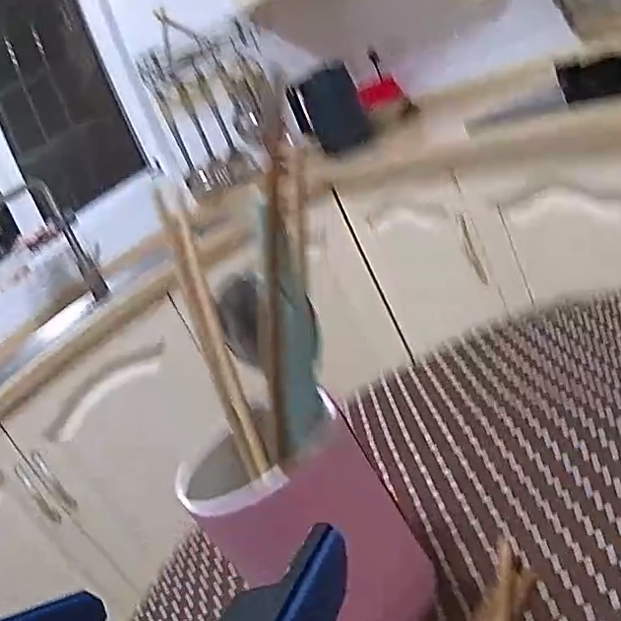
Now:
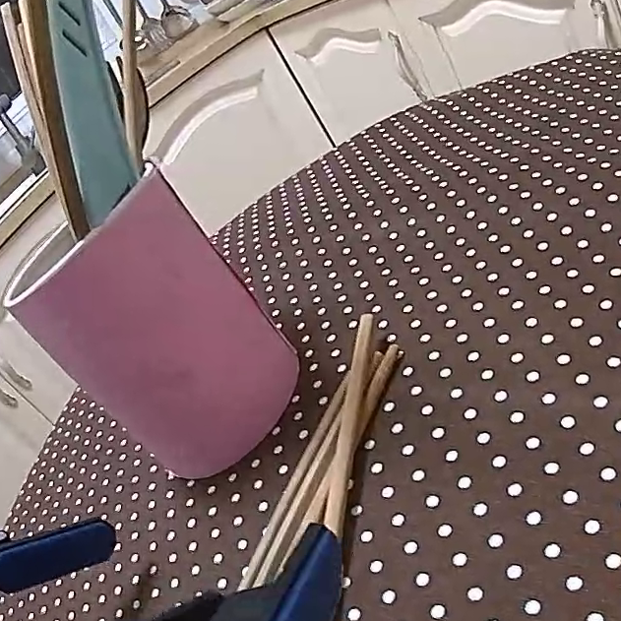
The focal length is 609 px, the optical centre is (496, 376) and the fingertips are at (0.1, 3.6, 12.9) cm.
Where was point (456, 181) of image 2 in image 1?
[564, 412]
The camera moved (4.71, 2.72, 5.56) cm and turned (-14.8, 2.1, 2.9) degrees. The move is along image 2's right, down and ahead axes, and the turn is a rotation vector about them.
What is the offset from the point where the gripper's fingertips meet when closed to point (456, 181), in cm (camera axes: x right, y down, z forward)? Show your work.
Same point in image 1: (564, 412)
Lens distortion: small
Corrected for the turn = (564, 412) rotated by (14.8, -2.1, -2.9) degrees = (540, 250)
Parallax in x = 540 − 456 = 84 px
Pixels from centre = 540 − 496 = 44 px
Depth = (focal length × move right − pixels from centre × move ahead) / parallax = (609 × 4.71 − 44 × 5.56) / 84 = (2868.39 − 244.64) / 84 = 2623.75 / 84 = 31.2 cm
Right of the camera ≈ -2.1 cm
Down from the camera ≈ -10.4 cm
From the fingertips = (right, down, depth) − fingertips = (-2.1, -10.4, 31.2) − (0.1, 3.6, 12.9) = (-2.2, -14.0, 18.3) cm
Between the fingers? no
